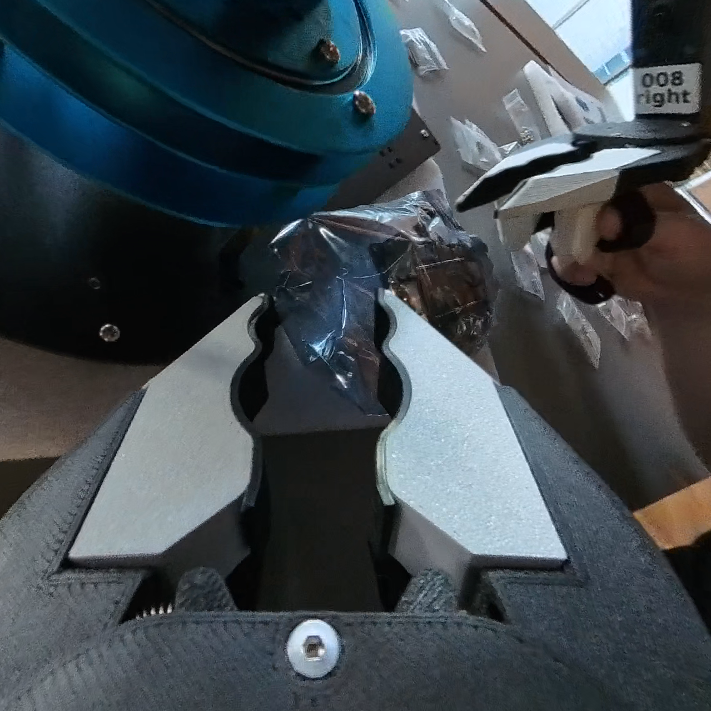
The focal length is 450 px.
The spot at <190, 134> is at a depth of 8.0 cm.
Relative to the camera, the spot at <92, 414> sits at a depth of 11.4 cm.
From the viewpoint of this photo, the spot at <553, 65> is 68.7 cm away.
